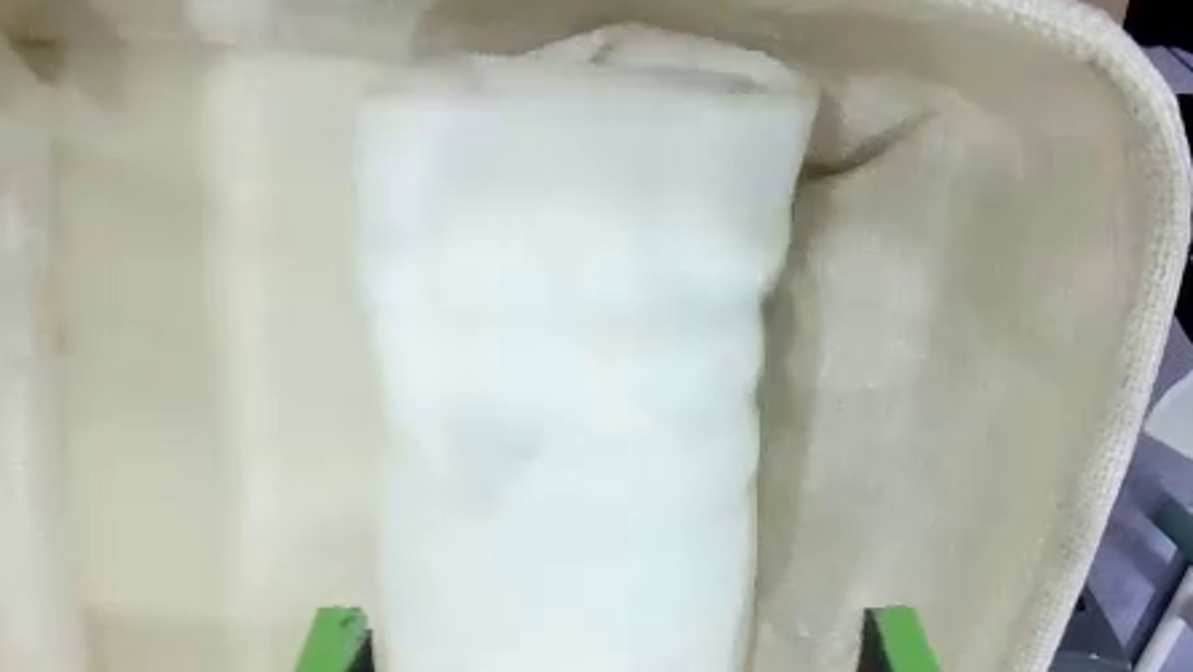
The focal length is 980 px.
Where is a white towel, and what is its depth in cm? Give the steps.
Position in the image: (579, 477)
Edge pixels: (386, 460), (754, 506)
Size in pixels = √((754 − 386)² + (506 − 460)²) = 371 px
Actual size ≈ 7.4 cm
Distance = focal length × actual size / size in pixels = 980 × 7.4 / 371 = 19.5 cm
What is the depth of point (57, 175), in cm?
19.4
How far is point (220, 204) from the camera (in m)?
0.208
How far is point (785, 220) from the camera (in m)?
0.174
